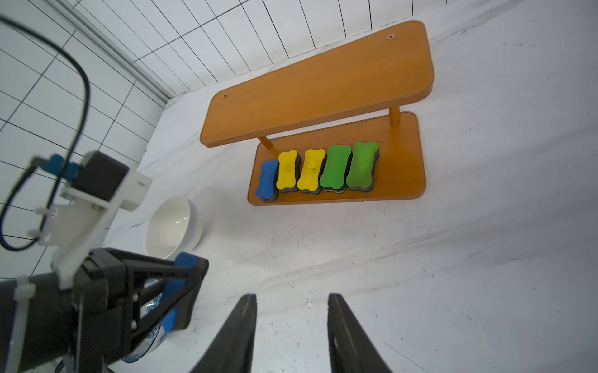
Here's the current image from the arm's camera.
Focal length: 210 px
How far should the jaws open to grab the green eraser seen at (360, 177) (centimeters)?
3.3 cm
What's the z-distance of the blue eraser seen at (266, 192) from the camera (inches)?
14.7 in
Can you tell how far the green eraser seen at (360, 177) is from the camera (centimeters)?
30.4 cm
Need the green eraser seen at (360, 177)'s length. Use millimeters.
71 mm
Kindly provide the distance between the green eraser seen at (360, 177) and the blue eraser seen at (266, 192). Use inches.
6.3 in
